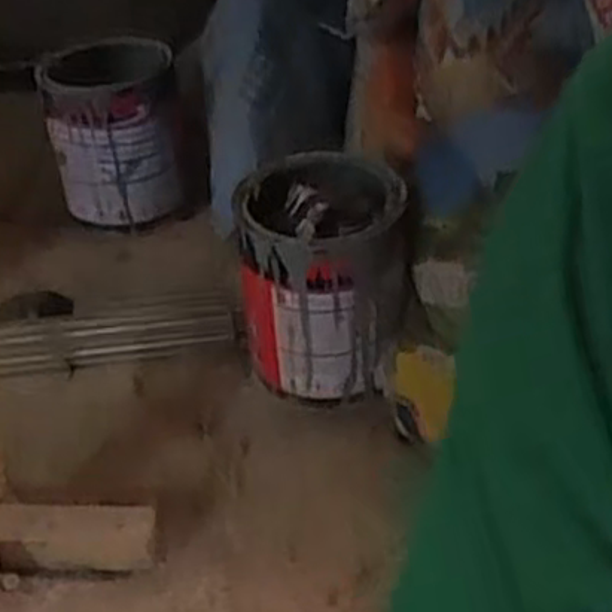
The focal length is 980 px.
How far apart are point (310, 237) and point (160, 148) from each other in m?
0.383

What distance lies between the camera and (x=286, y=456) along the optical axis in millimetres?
944

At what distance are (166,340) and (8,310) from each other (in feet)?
0.691

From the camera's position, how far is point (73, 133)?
116.0 centimetres

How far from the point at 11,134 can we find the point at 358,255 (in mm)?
624

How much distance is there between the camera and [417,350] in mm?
935

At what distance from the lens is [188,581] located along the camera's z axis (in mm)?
828

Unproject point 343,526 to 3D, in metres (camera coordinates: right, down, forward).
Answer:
(0.033, 0.196, 0.880)

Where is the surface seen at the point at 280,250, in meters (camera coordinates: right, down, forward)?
(-0.022, -0.049, 0.864)

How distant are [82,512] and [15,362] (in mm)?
243

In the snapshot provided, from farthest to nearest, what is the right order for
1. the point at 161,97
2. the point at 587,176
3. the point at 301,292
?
the point at 161,97
the point at 301,292
the point at 587,176

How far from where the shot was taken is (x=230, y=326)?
1.038 m

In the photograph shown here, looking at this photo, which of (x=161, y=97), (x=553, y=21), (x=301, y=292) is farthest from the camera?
(x=161, y=97)

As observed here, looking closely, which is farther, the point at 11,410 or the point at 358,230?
the point at 11,410

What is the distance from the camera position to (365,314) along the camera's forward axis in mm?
931

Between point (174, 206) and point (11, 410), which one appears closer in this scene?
point (11, 410)

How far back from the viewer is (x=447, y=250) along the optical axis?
850 mm

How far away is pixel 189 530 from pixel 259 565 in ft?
0.233

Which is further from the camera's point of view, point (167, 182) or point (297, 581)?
point (167, 182)

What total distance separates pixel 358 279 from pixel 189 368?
0.252 m

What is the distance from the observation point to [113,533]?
0.826m

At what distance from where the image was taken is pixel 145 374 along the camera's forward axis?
41.06 inches

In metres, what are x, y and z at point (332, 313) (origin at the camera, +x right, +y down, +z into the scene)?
(0.025, 0.007, 0.909)
